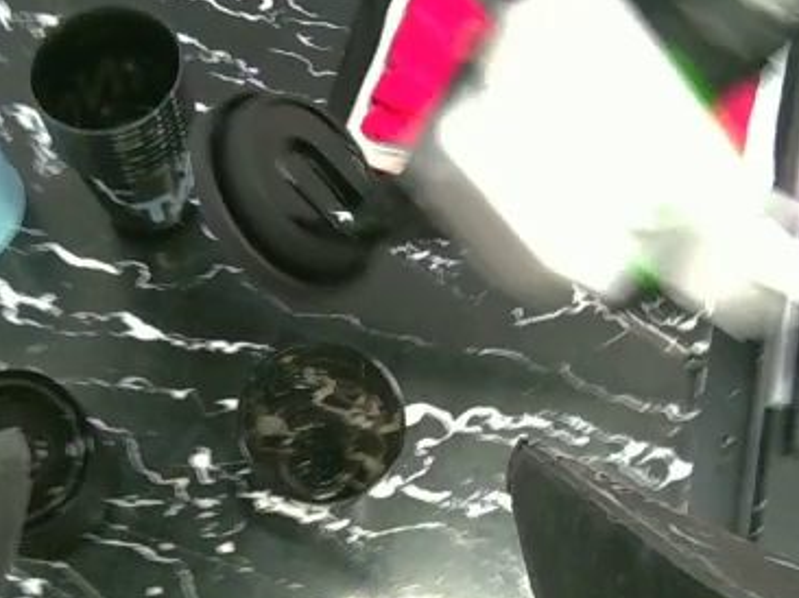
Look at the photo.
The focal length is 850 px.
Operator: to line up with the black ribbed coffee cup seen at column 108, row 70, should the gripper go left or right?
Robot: left
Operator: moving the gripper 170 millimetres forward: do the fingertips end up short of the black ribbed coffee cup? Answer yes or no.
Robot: Yes
